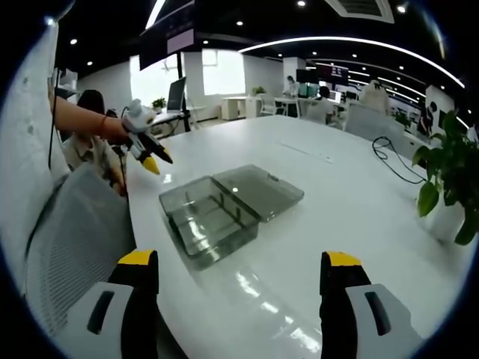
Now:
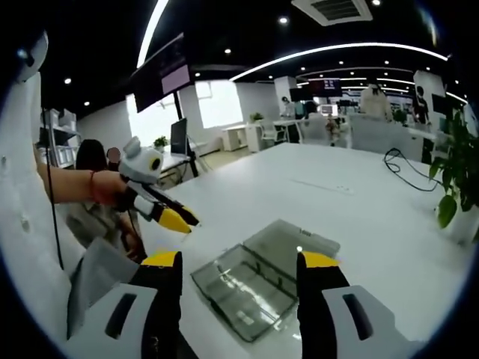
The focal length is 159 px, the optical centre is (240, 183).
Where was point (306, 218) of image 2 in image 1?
[279, 171]
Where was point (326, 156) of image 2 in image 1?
[316, 131]
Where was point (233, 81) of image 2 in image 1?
[241, 53]
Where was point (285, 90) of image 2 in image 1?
[292, 70]
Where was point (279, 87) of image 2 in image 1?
[287, 66]
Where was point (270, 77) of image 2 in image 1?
[279, 55]
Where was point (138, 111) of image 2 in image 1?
[141, 69]
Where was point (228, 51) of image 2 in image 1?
[240, 23]
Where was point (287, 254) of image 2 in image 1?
[251, 192]
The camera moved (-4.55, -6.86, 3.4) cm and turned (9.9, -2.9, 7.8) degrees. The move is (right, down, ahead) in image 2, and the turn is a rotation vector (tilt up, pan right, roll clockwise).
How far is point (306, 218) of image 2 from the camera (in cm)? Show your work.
Same point in image 1: (279, 171)
Lens distortion: too large to triangulate
Depth by eye ≈ 38.3 cm
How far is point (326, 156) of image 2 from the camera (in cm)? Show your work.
Same point in image 1: (316, 131)
Lens distortion: too large to triangulate
Depth by eye ≈ 79.9 cm
